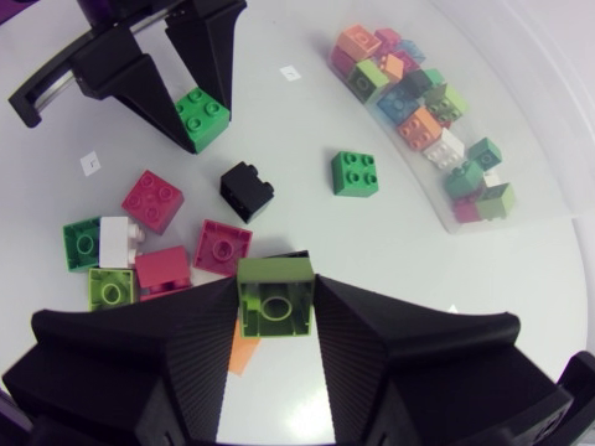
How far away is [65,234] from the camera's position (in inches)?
5.51

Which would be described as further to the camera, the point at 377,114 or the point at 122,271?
the point at 377,114

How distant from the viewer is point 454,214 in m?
0.236

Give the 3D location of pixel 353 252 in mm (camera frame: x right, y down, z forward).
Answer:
(45, 23, 221)

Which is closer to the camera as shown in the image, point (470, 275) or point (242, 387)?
point (242, 387)

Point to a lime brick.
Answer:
[275,297]

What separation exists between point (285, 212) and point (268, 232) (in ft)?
0.067

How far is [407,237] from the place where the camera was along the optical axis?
9.42 inches

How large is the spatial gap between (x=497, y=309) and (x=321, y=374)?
0.745ft

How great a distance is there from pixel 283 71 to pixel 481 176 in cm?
20.2

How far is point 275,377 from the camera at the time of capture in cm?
18.2

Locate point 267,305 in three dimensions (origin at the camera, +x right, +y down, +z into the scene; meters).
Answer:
(-0.012, 0.033, 0.110)

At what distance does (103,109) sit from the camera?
18.6cm

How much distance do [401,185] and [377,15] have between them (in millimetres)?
153

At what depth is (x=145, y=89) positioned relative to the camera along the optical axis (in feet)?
0.359

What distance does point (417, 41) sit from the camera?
6.39 inches

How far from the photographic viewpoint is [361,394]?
5.1 cm

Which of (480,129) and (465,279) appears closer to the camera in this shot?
(480,129)
